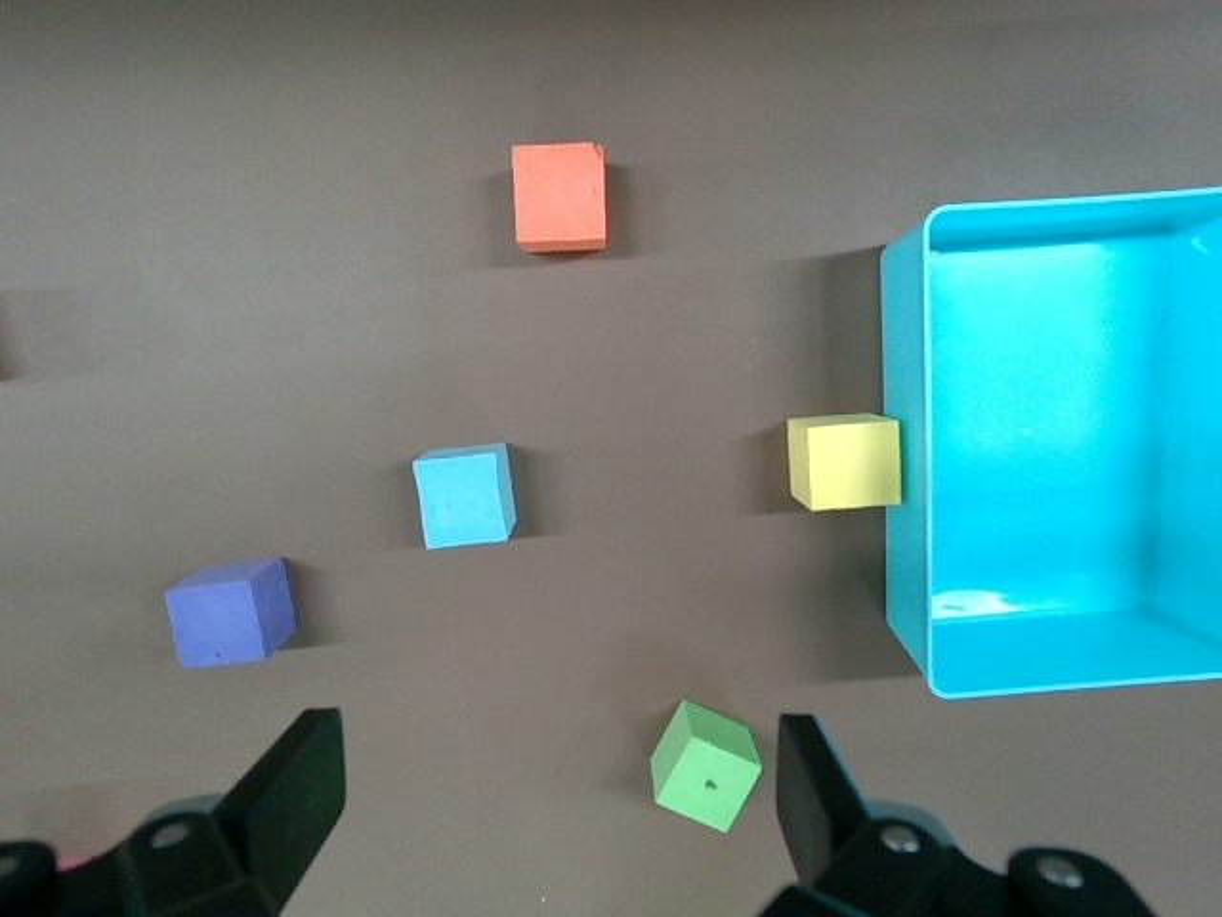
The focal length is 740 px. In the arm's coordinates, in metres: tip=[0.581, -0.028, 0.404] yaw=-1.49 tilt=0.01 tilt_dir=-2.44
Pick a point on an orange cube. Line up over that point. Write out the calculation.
Orange cube: pixel (558, 176)
Where the gripper would land: (594, 473)
Gap right in the picture ~ -0.019 m
Gap up in the picture ~ 0.205 m
Picture right, in the arm's axes = (cos(yaw), sin(yaw)) = (cos(-1.49), sin(-1.49)) = (0.081, -0.997)
Picture up, in the arm's axes = (-sin(yaw), cos(yaw)) = (0.997, 0.081)
Move = gap right * picture right + gap up * picture up = -0.019 * (0.081, -0.997) + 0.205 * (0.997, 0.081) = (0.203, 0.036) m
Target = tip + move = (0.581, -0.028) + (0.203, 0.036) = (0.784, 0.008) m
Distance to move = sqrt(0.203**2 + 0.036**2) = 0.206 m
Lined up before the move (within 0.02 m)? 0.206 >= 0.02, so no
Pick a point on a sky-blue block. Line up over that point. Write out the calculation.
Sky-blue block: pixel (464, 486)
Where the gripper would land: (594, 473)
Gap right in the picture ~ -0.088 m
Gap up in the picture ~ 0.002 m
Picture right, in the arm's axes = (cos(yaw), sin(yaw)) = (cos(-1.49), sin(-1.49)) = (0.081, -0.997)
Picture up, in the arm's axes = (-sin(yaw), cos(yaw)) = (0.997, 0.081)
Move = gap right * picture right + gap up * picture up = -0.088 * (0.081, -0.997) + 0.002 * (0.997, 0.081) = (-0.005, 0.088) m
Target = tip + move = (0.581, -0.028) + (-0.005, 0.088) = (0.576, 0.060) m
Distance to move = sqrt((-0.005)**2 + 0.088**2) = 0.088 m
Lined up before the move (within 0.02 m)? 0.088 >= 0.02, so no
